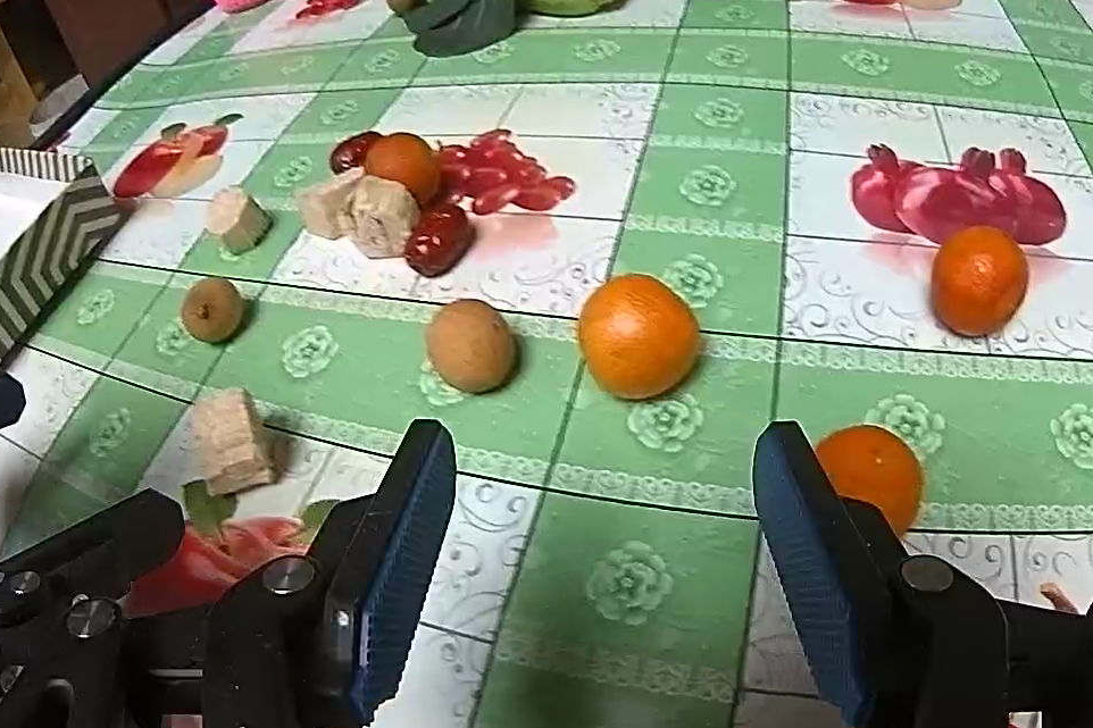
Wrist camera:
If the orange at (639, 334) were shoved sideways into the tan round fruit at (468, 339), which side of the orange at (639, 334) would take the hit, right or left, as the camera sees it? left
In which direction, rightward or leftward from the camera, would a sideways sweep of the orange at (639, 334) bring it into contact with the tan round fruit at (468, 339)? leftward
